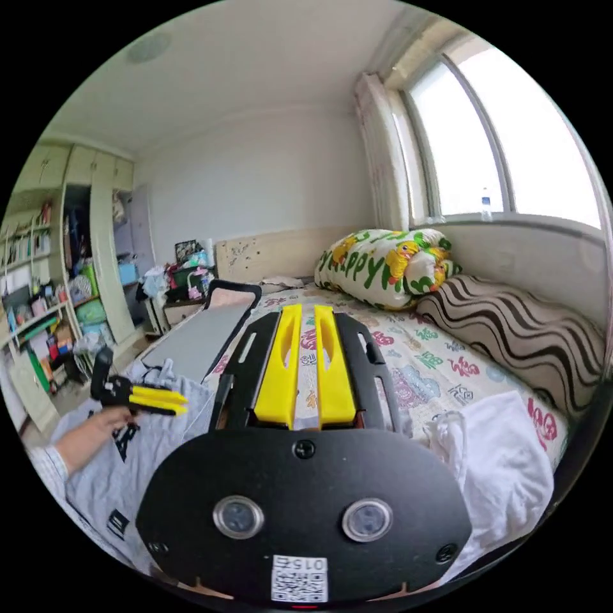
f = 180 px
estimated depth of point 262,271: 2.16 m
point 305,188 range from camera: 1.98 m
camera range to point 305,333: 0.86 m
